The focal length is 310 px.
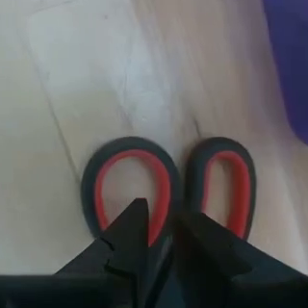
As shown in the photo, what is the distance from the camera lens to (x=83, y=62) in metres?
0.119

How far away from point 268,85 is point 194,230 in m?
0.087

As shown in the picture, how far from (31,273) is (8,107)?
0.067m

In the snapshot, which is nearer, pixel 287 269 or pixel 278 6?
pixel 287 269

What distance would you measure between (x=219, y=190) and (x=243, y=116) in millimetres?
33

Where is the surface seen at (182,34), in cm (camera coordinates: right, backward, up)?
(1.1, -12.8, 4.8)

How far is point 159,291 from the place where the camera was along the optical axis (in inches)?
4.60

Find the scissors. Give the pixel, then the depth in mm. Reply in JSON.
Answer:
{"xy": [167, 189], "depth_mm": 125}

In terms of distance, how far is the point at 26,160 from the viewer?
117mm

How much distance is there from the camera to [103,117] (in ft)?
0.405

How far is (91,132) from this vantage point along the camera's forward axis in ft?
0.402

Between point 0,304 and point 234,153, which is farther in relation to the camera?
point 234,153

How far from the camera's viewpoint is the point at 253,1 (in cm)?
13.4

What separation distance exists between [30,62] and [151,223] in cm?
7.8

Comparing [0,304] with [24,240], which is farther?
[24,240]

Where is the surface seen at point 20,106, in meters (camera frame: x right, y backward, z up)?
(-0.051, -0.115, 0.018)

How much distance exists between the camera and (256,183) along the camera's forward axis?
14.0cm

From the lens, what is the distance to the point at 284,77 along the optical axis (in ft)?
0.444
